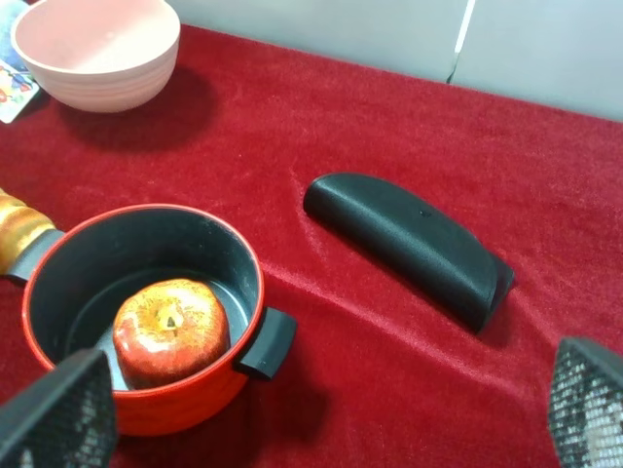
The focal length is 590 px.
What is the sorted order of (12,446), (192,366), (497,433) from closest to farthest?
(12,446), (192,366), (497,433)

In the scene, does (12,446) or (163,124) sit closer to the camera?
(12,446)

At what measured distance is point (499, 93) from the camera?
62.0 centimetres

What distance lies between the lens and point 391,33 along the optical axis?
609mm

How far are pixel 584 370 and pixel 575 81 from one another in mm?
548

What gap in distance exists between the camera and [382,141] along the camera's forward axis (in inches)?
21.57

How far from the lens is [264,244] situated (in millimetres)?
460

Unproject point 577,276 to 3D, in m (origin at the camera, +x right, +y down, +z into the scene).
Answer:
(0.203, 0.032, 0.461)

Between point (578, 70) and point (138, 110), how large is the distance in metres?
0.423

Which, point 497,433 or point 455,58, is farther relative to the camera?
point 455,58

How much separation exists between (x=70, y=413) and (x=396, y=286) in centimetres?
36.7

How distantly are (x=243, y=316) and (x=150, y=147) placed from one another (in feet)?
0.681

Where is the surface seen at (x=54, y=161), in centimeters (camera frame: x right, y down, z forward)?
(-21.8, -6.2, 50.3)

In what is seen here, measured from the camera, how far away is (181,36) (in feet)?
2.089

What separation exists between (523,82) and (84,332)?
0.475 metres

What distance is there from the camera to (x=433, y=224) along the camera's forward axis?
445mm

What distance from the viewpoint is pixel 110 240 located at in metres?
0.378

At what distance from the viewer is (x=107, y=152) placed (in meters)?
0.514

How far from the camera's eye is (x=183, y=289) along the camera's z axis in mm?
355

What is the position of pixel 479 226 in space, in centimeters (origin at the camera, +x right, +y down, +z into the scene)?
(13.6, -0.7, 48.9)

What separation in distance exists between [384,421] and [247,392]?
8.8cm

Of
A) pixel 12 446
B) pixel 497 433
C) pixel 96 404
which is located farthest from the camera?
pixel 497 433

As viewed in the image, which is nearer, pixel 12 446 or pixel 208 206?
pixel 12 446
